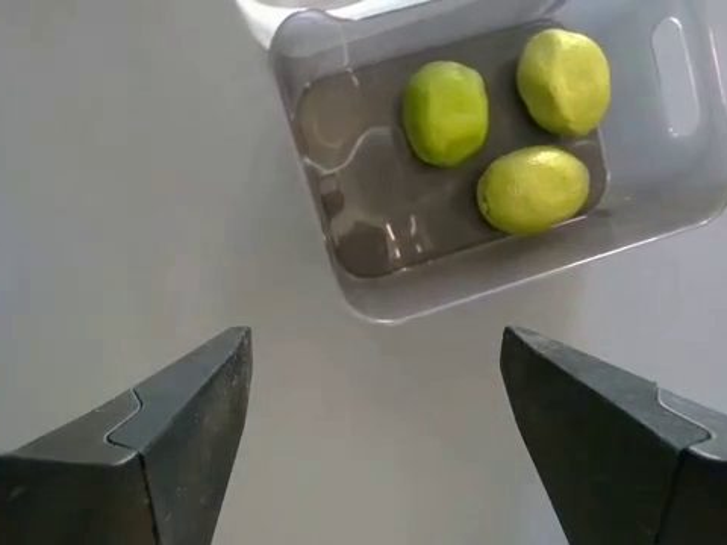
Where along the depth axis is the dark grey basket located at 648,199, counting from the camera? 27.1 cm
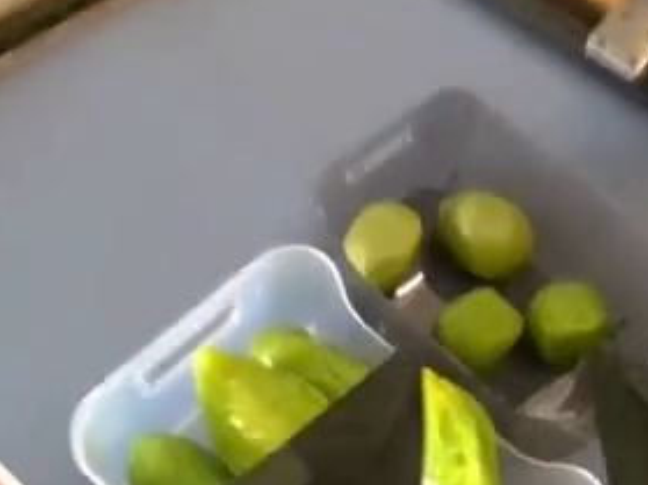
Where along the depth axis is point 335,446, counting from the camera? 7.5 cm
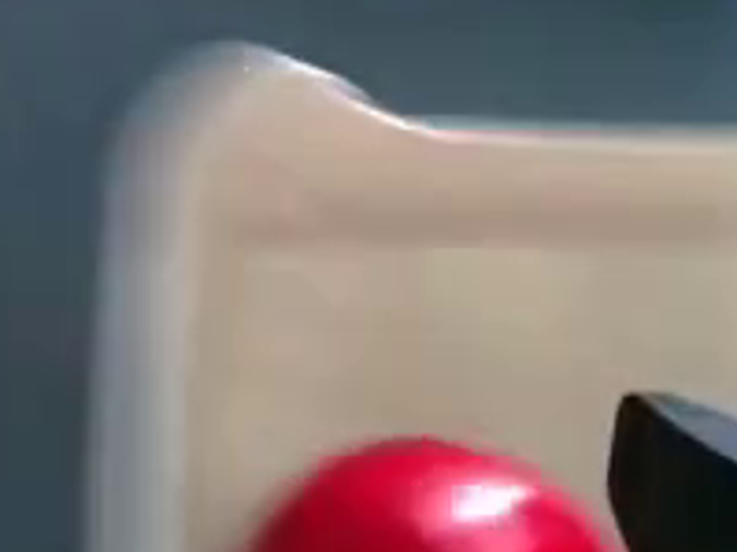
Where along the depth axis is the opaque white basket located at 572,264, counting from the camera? 29.2 cm
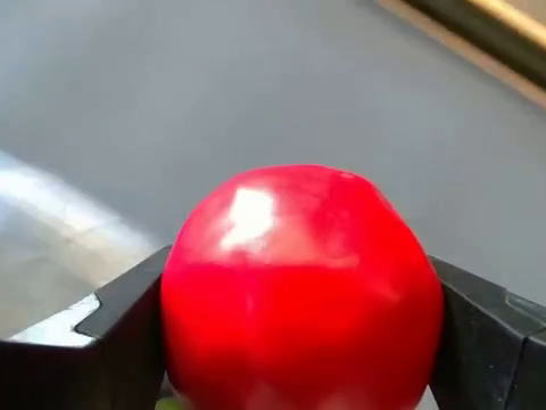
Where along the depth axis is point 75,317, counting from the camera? 6.4 cm
